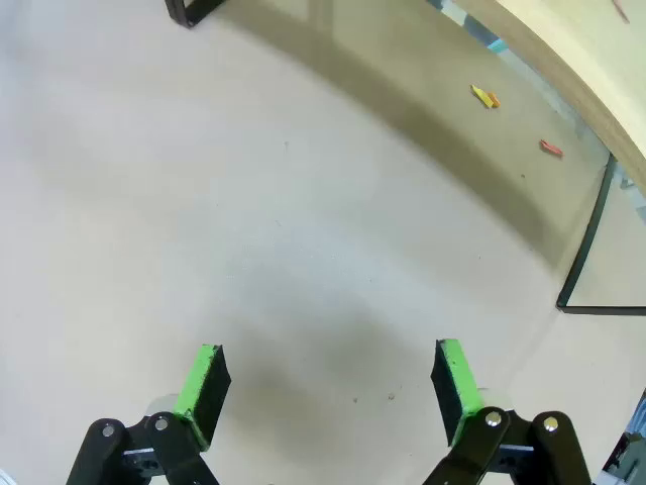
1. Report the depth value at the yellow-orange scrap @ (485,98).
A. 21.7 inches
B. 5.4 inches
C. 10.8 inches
C. 10.8 inches
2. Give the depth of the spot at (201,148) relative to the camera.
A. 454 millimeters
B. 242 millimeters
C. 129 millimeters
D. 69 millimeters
B. 242 millimeters
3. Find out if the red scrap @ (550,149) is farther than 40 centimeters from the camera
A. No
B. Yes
A. No
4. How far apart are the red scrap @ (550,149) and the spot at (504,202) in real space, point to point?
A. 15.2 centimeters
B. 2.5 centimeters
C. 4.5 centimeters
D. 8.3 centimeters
D. 8.3 centimeters
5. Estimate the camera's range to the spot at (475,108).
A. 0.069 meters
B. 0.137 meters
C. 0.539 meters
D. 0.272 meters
D. 0.272 meters
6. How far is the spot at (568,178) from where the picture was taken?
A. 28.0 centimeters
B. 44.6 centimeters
A. 28.0 centimeters
